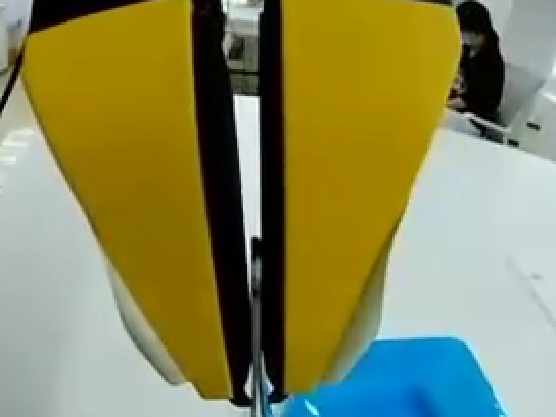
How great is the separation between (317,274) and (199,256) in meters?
0.01

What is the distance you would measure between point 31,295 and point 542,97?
12.197ft

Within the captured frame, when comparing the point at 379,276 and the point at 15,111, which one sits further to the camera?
the point at 15,111

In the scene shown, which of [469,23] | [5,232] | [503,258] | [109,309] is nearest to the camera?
[109,309]

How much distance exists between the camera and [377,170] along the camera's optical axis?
0.151ft

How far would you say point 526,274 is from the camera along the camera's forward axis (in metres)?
0.45

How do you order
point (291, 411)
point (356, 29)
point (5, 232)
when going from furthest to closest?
point (5, 232), point (291, 411), point (356, 29)

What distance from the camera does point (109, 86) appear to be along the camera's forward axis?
44 millimetres

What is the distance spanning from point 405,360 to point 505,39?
431.8cm

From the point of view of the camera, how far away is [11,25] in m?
3.45

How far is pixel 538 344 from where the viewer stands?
34.4 centimetres

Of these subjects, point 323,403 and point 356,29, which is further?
point 323,403

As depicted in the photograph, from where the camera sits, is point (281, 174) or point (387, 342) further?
point (387, 342)

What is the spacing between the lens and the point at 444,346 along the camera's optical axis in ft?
0.81

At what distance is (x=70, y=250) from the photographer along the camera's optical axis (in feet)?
1.10

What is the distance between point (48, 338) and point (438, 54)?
0.29m

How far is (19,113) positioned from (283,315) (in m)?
3.19

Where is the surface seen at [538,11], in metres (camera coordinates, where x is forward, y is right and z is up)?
(3.411, 2.480, 2.144)

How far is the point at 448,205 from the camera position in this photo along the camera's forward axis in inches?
21.45

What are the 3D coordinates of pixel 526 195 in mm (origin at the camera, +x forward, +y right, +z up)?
(676, 431, 48)

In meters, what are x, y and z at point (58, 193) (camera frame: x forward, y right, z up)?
(0.412, -0.225, 0.027)

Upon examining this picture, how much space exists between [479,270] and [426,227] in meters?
0.08

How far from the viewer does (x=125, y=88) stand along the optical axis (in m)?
0.04
